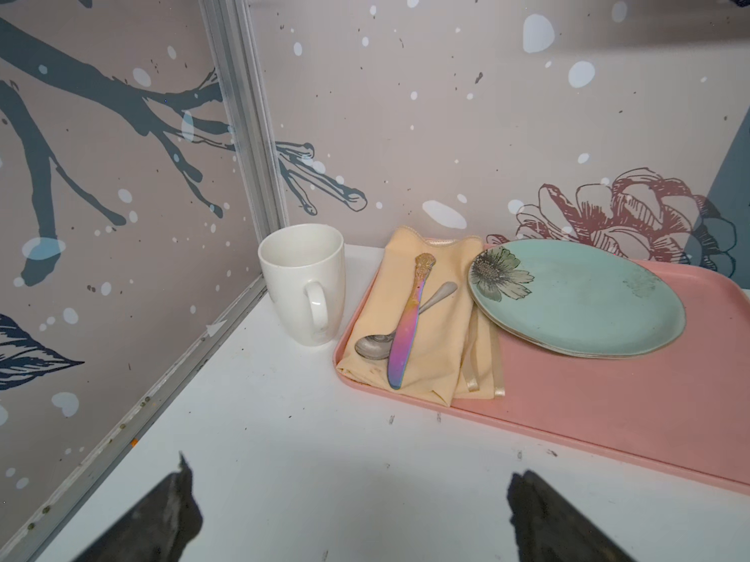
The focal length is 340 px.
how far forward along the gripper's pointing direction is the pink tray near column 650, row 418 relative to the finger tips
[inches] about 5.2 in
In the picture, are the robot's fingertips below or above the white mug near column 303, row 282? below
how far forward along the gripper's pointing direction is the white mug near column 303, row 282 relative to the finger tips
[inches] about 8.1 in
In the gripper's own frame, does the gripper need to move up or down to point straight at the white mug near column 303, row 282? down
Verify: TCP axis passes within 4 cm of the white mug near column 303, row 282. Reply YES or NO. NO
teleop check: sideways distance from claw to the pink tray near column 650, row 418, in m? 0.237 m to the right
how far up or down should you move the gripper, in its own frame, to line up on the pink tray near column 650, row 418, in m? 0.113 m down
